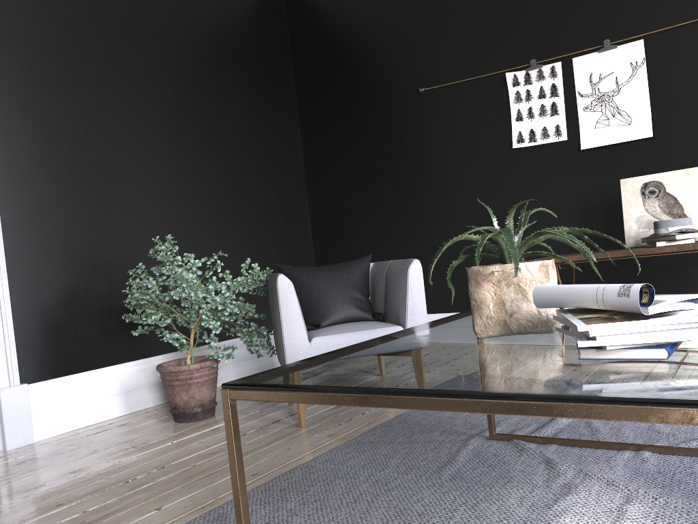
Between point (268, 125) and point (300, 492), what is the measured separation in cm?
383

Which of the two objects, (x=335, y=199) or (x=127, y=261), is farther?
(x=335, y=199)

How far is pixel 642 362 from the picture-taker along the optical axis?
3.62ft

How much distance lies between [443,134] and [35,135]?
2922 millimetres

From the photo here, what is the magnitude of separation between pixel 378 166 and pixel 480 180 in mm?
948

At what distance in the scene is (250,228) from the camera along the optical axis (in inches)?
199

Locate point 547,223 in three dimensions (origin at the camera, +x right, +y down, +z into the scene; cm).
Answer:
(145, -37, 442)

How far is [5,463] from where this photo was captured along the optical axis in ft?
10.0

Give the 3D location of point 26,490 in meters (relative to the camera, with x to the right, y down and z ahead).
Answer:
(-1.37, 0.92, 2.58)

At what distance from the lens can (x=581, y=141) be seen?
4.22 m

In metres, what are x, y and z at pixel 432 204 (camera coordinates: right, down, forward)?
(0.68, -0.57, 4.95)

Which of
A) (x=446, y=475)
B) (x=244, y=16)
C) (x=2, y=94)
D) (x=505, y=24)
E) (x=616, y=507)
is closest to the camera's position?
(x=616, y=507)

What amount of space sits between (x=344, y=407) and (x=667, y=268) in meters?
2.34

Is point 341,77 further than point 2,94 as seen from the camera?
Yes

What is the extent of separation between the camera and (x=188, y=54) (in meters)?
4.66

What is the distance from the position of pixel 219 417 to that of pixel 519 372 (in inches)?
107

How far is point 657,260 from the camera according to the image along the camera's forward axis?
4.02m

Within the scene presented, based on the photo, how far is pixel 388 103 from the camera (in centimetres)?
512

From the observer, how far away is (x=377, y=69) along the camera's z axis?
5.15 meters

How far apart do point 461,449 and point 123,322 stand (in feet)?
8.34

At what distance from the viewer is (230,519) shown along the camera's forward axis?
6.60 ft

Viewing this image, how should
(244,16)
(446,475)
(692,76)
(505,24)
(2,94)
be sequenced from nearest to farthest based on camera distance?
(446,475), (2,94), (692,76), (505,24), (244,16)

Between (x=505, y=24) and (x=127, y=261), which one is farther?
(x=505, y=24)
